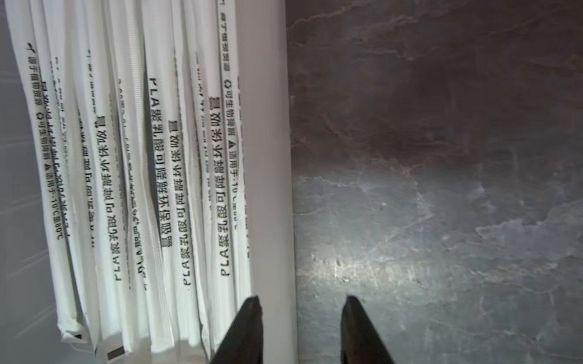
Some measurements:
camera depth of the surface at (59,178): 192 mm
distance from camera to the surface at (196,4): 141 mm
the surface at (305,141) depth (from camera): 157 mm
